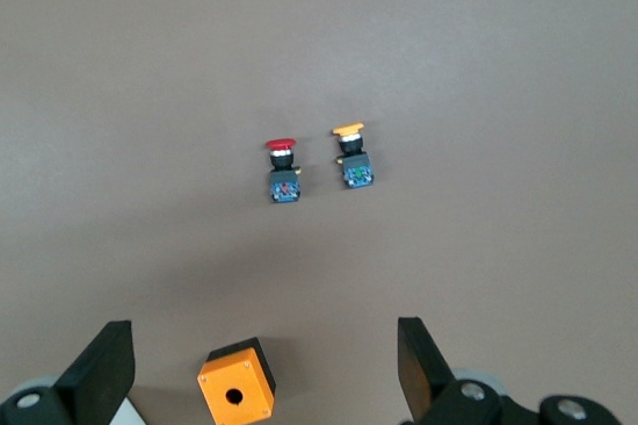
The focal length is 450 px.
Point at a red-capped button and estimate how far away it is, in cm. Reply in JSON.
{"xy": [282, 165], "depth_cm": 56.1}
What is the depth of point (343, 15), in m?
0.563
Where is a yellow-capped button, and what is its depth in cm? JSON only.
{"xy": [353, 152], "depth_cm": 55.6}
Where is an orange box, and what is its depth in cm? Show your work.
Location: (236, 384)
Endpoints: (204, 397), (270, 374)
Size in the image = √((270 − 204)² + (397 − 374)²) = 70 px
True size ≈ 8.8 cm
Distance = focal length × true size ÷ size in the image = 450 × 8.8 ÷ 70 = 56.6 cm
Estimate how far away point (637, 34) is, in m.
0.543
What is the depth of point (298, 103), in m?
0.577
